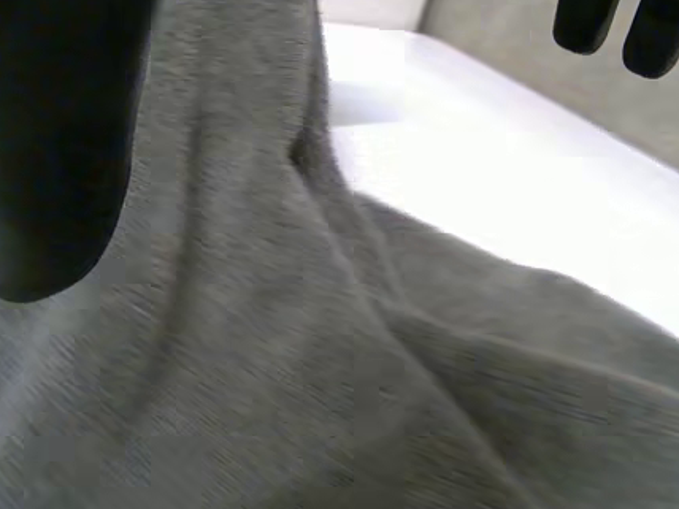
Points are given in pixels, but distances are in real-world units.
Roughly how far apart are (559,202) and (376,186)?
0.169 meters

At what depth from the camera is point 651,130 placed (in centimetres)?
69.0

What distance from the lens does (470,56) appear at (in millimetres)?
886

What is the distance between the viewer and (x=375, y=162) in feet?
1.548

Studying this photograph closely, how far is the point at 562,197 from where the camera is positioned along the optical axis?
20.18 inches

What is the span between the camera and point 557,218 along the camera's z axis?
0.476 metres

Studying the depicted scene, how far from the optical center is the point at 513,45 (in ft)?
2.703

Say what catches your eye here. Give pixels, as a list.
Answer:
- towel (373, 428)

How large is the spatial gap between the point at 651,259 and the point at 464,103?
0.938 feet

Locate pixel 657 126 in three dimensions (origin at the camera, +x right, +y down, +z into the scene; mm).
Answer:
(368, -148, 682)

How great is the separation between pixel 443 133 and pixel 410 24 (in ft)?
1.435

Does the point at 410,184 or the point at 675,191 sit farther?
the point at 675,191

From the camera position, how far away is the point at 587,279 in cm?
41.0

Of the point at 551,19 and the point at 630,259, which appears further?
the point at 551,19

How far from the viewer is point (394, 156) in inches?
19.28

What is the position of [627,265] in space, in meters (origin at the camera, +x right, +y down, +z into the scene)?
(0.209, 0.009, 0.439)

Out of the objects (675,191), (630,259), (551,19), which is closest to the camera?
(630,259)

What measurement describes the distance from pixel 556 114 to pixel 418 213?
398mm
